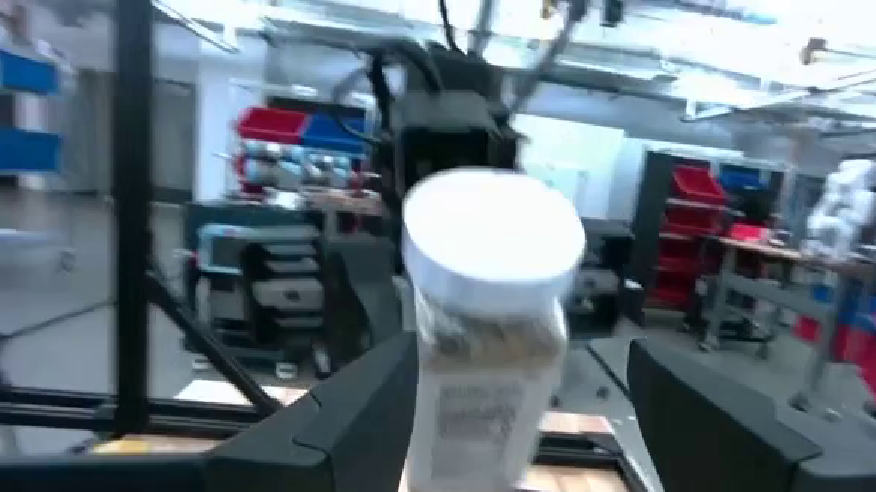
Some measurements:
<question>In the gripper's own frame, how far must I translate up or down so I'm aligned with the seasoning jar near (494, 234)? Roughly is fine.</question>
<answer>up: 1 in</answer>
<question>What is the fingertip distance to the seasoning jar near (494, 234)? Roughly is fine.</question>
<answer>1 in</answer>
